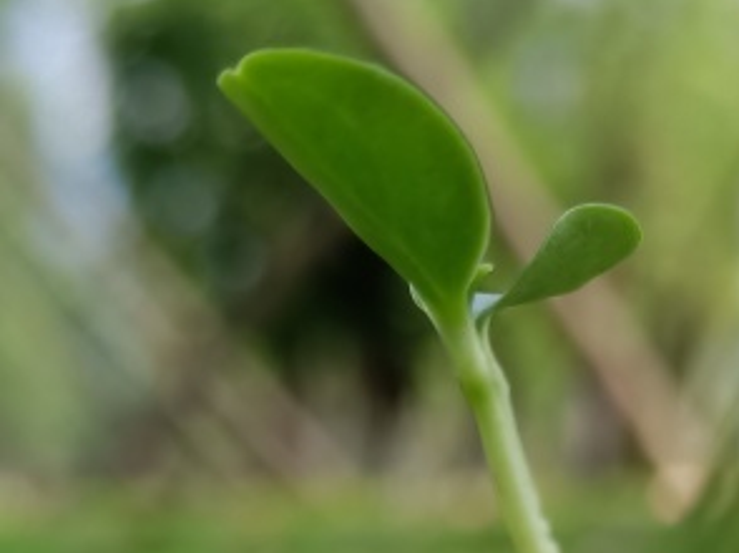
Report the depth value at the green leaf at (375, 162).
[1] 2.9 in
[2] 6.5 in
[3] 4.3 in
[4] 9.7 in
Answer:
2
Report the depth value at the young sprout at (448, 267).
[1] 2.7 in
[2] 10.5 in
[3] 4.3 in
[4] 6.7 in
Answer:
4
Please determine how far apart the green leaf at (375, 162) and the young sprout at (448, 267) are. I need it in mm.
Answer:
8 mm.
